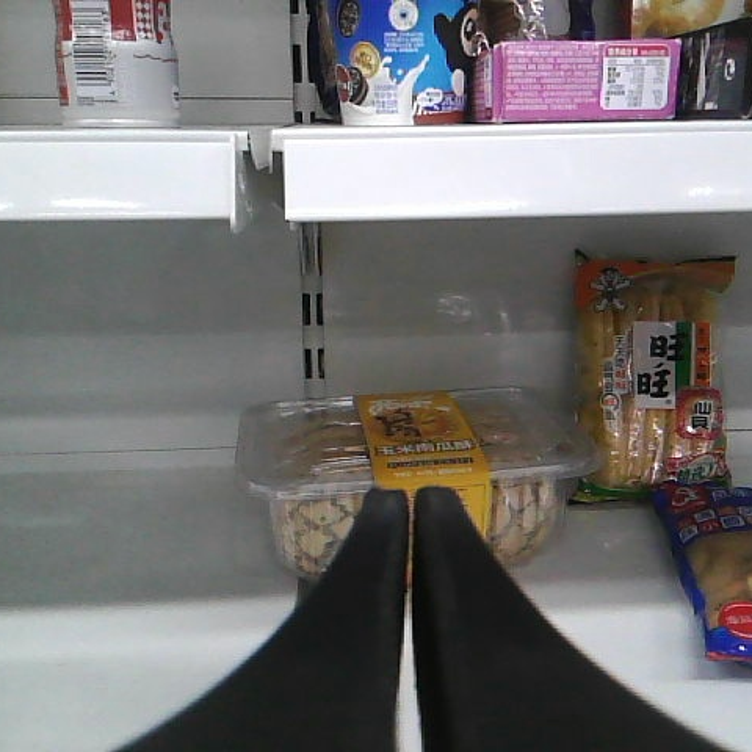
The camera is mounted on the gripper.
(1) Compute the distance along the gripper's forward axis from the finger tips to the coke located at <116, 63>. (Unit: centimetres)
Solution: ~26.4 centimetres.
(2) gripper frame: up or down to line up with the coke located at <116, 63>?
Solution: Up.
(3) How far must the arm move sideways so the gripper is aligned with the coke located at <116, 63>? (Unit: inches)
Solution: Left by 5.0 inches.
